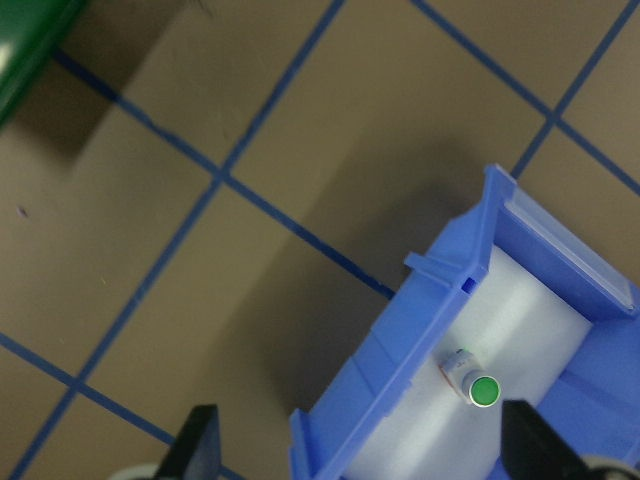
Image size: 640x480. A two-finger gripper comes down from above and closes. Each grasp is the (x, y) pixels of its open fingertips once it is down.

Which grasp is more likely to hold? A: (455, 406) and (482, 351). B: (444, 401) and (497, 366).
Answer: B

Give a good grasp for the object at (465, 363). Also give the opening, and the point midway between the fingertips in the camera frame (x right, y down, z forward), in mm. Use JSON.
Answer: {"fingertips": [[441, 391], [491, 361]], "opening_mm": 56, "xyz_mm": [136, 131, 442]}

